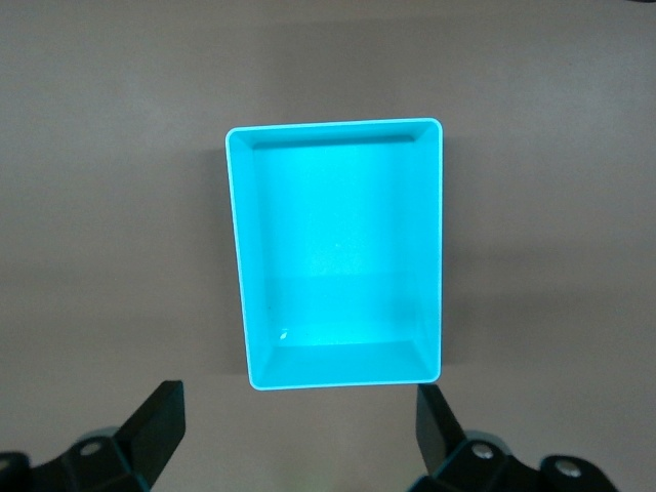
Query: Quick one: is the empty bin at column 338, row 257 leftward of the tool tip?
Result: no
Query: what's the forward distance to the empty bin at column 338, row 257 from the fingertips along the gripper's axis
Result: around 40.2 centimetres
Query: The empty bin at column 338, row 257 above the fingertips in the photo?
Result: yes
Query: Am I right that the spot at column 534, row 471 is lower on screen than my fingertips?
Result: yes
